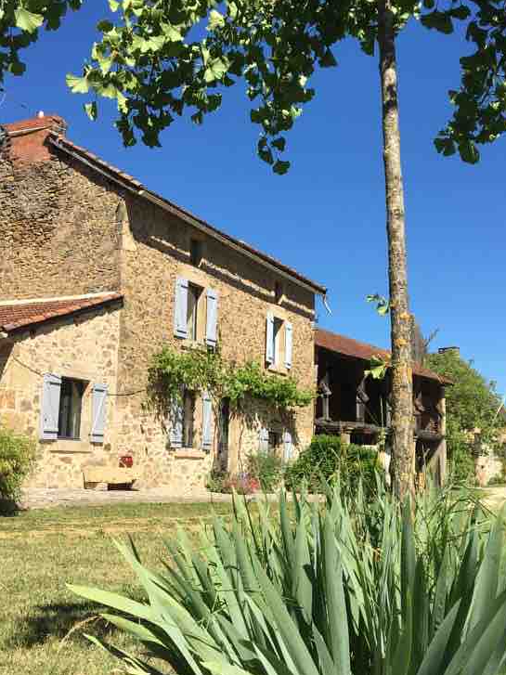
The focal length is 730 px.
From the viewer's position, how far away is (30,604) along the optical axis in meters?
4.78

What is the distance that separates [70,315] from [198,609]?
11.8 metres

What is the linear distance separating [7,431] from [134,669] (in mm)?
9749

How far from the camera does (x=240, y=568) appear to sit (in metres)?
2.39

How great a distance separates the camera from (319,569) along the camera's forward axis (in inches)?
92.4

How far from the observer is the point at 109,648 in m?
2.53

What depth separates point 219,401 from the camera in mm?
17940

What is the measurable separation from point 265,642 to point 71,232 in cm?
1433

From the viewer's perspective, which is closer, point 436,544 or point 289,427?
point 436,544

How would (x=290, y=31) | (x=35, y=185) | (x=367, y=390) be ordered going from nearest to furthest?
1. (x=290, y=31)
2. (x=35, y=185)
3. (x=367, y=390)

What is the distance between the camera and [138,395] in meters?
15.4

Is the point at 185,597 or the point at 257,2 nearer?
the point at 185,597

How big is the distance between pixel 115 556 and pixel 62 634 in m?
2.92

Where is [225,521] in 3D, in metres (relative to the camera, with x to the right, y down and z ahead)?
(-0.12, 0.80, 3.18)

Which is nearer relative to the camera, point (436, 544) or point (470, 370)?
point (436, 544)

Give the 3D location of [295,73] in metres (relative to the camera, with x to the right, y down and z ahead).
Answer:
(0.24, -1.50, 4.20)

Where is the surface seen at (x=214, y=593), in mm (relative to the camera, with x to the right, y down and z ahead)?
(-134, 880, 2503)

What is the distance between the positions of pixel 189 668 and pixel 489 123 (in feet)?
10.5

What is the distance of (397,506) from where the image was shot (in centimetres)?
267

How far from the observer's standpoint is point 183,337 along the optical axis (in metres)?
17.0

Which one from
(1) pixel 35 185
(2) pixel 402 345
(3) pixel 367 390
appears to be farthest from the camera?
(3) pixel 367 390

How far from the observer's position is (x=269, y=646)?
223cm

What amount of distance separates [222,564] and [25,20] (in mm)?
2179
